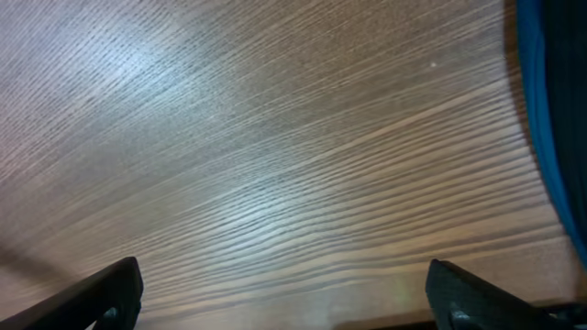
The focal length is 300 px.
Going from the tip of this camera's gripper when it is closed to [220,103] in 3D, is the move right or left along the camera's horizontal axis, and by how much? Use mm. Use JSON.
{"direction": "left", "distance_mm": 52}

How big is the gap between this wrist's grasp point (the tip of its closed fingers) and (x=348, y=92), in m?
0.139

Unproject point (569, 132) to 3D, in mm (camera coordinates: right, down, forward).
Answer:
(170, -19, 180)

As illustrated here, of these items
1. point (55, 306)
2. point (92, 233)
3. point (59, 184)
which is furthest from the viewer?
point (92, 233)

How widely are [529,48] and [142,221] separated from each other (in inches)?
13.66

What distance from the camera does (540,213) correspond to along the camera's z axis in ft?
0.721

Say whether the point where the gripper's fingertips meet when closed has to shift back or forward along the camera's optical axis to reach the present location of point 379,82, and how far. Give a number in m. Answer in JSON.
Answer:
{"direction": "forward", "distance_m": 0.097}

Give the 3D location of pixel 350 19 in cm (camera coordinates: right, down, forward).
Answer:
(3.6, -8.6, 17.6)

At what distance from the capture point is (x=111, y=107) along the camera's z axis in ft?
0.795

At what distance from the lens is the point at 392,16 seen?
0.562 feet

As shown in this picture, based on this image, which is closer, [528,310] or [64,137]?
[528,310]

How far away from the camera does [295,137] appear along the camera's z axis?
225 mm

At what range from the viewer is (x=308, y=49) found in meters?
0.189

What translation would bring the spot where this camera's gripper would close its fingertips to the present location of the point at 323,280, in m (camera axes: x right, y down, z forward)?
(0.034, 0.086, 0.213)

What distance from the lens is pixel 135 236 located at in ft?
1.071

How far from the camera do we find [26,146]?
0.935 ft

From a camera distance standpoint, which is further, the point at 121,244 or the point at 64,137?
the point at 121,244

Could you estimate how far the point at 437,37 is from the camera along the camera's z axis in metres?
0.173

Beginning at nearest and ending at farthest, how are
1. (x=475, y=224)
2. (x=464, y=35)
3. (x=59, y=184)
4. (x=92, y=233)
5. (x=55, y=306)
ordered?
(x=55, y=306) < (x=464, y=35) < (x=475, y=224) < (x=59, y=184) < (x=92, y=233)

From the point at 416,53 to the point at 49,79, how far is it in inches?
10.99

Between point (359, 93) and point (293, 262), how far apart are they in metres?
0.183

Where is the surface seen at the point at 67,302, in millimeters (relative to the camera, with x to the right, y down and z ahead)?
(-48, 30, 64)

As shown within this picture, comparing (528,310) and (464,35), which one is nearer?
(528,310)

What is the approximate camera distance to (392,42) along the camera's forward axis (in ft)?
0.586

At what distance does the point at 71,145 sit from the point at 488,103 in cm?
33.9

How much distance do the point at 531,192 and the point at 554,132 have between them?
0.051 m

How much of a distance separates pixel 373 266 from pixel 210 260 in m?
0.172
